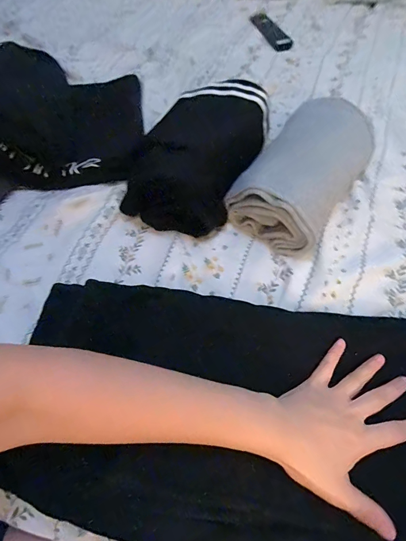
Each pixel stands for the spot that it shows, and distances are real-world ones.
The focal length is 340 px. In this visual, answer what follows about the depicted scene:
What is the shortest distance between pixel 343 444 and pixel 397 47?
87.1 cm

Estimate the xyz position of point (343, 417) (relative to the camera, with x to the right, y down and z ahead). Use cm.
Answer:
(13.0, 13.6, 31.4)

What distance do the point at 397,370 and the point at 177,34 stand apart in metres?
0.822

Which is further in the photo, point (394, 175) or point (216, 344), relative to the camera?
point (394, 175)

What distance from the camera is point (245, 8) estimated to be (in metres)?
0.862

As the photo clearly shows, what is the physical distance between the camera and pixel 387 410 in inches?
13.12

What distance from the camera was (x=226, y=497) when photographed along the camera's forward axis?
0.286 meters

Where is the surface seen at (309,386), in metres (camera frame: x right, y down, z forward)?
(0.108, 0.119, 0.344)

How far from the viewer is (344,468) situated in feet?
0.966

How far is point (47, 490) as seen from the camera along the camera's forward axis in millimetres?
281

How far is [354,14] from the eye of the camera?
2.881 ft

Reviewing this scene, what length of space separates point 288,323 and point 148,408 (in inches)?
7.47

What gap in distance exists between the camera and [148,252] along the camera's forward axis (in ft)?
1.475

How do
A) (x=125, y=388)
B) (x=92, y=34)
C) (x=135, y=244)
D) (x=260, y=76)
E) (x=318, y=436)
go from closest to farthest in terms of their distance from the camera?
1. (x=125, y=388)
2. (x=318, y=436)
3. (x=135, y=244)
4. (x=260, y=76)
5. (x=92, y=34)

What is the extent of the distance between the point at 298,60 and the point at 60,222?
0.622 m

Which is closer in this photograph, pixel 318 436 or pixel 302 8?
pixel 318 436

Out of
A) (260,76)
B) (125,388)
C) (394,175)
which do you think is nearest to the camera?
(125,388)

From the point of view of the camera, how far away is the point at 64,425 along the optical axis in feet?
0.822

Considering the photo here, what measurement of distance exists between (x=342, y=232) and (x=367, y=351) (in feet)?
0.562

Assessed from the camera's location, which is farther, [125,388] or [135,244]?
[135,244]

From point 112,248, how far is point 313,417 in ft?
1.012

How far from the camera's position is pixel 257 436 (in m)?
0.288

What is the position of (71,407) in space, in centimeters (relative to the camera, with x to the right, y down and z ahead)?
(-9.6, 10.0, 24.7)
